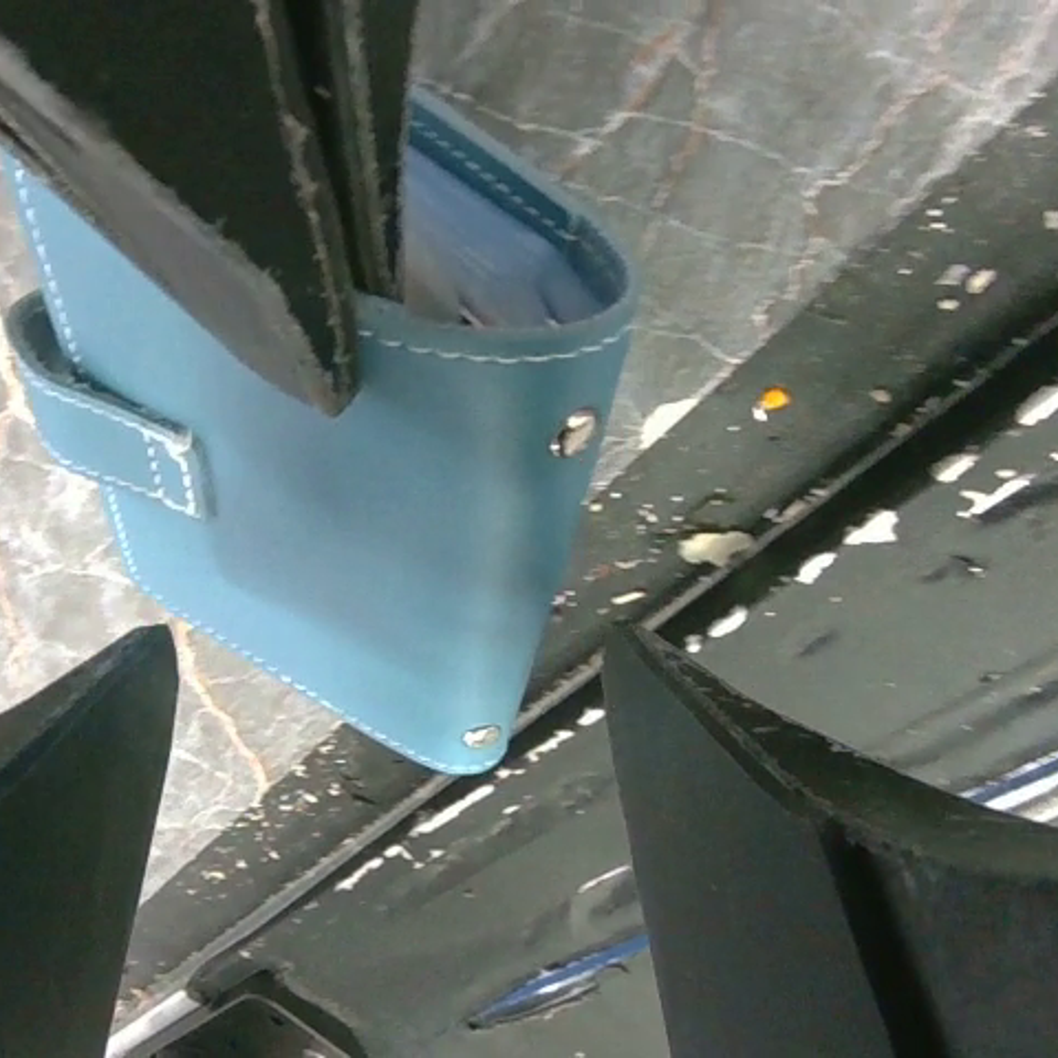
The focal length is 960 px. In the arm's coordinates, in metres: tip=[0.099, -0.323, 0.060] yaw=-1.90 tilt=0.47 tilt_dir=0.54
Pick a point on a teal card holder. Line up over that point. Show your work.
Teal card holder: pixel (378, 530)
Where the gripper would land: (388, 650)
Gap right in the image ≈ 0.005 m
Gap up in the image ≈ 0.032 m
Image right, in the arm's axes = (cos(yaw), sin(yaw)) = (cos(-1.90), sin(-1.90)) = (-0.323, -0.946)
Image up, in the arm's axes = (-sin(yaw), cos(yaw)) = (0.946, -0.323)
Move = gap right × image right + gap up × image up = 0.005 × (-0.323, -0.946) + 0.032 × (0.946, -0.323) = (0.029, -0.015) m
Goal = tip + move = (0.099, -0.323) + (0.029, -0.015) = (0.128, -0.338) m
Distance to move = √(0.029² + (-0.015)²) = 0.033 m
Lined up to begin with (within 0.02 m)? 0.033 ≥ 0.02, so no
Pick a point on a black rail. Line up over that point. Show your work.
Black rail: pixel (995, 441)
Where the gripper would land: (388, 650)
Gap right in the image ≈ 0.082 m
Gap up in the image ≈ 0.028 m
Image right, in the arm's axes = (cos(yaw), sin(yaw)) = (cos(-1.90), sin(-1.90)) = (-0.323, -0.946)
Image up, in the arm's axes = (-sin(yaw), cos(yaw)) = (0.946, -0.323)
Move = gap right × image right + gap up × image up = 0.082 × (-0.323, -0.946) + 0.028 × (0.946, -0.323) = (0.000, -0.087) m
Goal = tip + move = (0.099, -0.323) + (0.000, -0.087) = (0.099, -0.410) m
Distance to move = √(0.000² + (-0.087)²) = 0.087 m
Lined up to begin with (within 0.02 m)? 0.087 ≥ 0.02, so no
